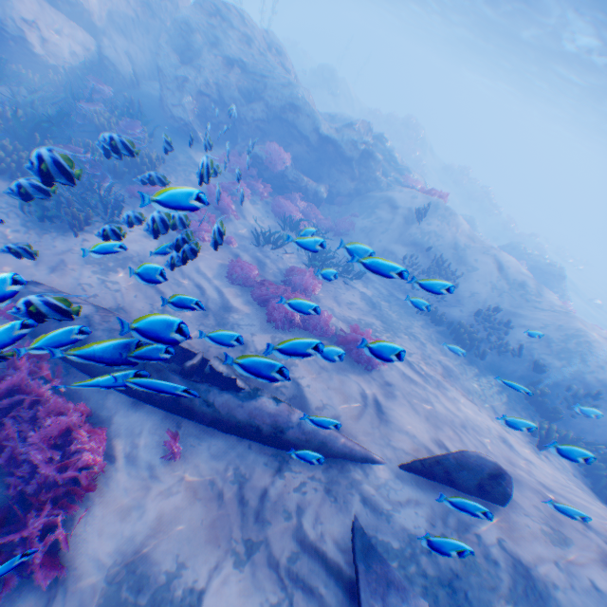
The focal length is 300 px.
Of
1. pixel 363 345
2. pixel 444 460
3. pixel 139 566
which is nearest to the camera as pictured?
pixel 363 345

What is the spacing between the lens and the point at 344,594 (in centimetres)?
417

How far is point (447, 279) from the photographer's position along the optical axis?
1327 cm

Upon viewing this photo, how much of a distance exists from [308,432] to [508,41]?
119ft

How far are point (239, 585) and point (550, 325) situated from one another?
1304 centimetres

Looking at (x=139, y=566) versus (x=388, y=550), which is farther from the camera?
(x=388, y=550)

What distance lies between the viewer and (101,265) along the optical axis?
317 inches

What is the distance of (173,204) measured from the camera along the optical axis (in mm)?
3402

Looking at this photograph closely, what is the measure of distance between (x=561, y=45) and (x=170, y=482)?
106 feet

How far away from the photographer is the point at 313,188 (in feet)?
48.6

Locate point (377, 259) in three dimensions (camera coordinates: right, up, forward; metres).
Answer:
(0.91, 0.54, 3.72)

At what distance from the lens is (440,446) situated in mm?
6266

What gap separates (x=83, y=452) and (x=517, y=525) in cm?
722

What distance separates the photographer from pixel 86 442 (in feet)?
16.2

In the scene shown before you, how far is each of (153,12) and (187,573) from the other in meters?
21.6

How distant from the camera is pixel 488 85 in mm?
53500

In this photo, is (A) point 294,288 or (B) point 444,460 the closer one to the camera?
(B) point 444,460

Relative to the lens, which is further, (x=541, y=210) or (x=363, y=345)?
(x=541, y=210)

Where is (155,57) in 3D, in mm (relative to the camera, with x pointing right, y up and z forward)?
(-7462, 12373, 15258)

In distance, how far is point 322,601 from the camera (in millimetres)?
4086

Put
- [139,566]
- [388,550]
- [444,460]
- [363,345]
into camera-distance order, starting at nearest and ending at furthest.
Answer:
[363,345]
[139,566]
[388,550]
[444,460]

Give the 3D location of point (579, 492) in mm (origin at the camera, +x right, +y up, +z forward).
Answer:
(6192, -4237, 6797)

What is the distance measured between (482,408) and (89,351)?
9.55 m
